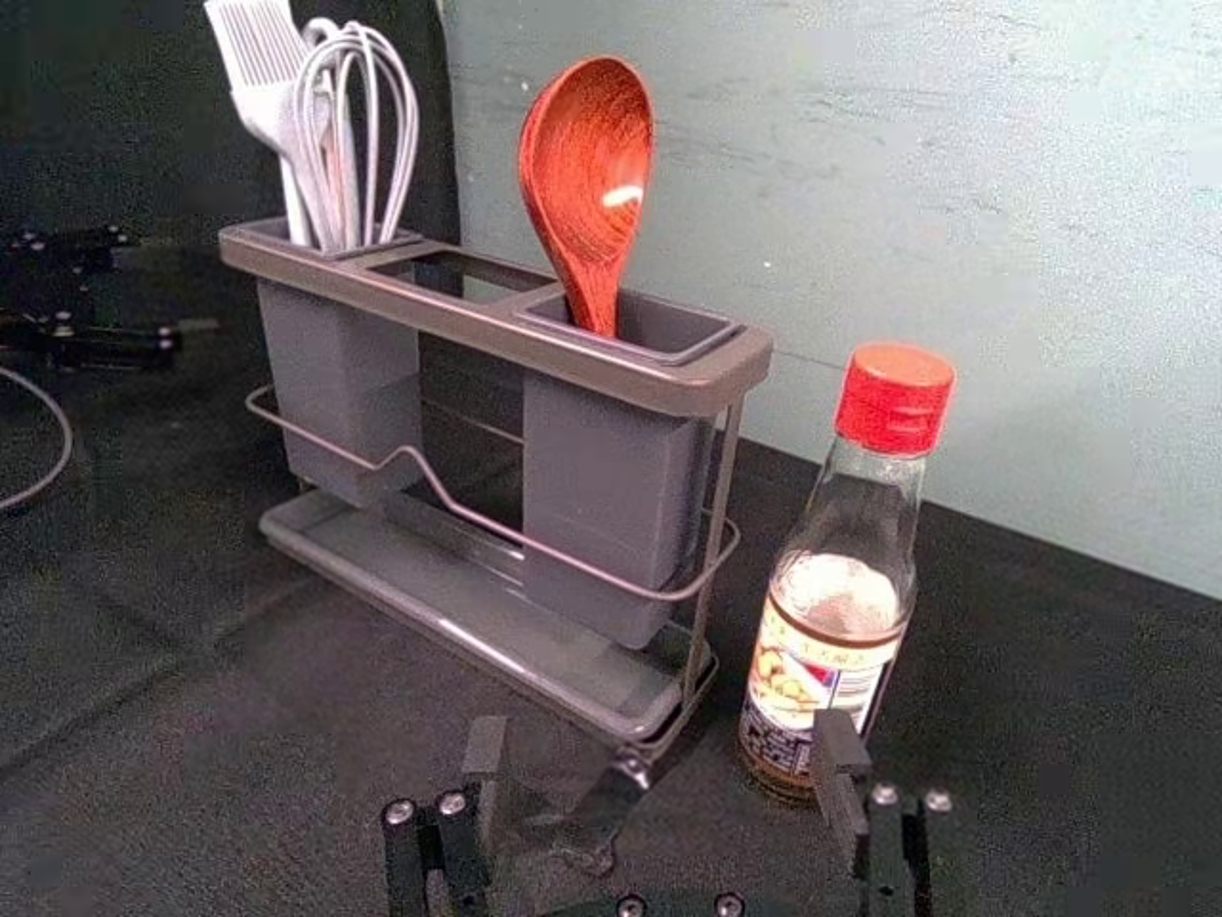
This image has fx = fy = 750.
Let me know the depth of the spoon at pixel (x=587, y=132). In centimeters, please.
25.1 cm

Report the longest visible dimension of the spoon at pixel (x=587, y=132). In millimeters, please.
71 mm

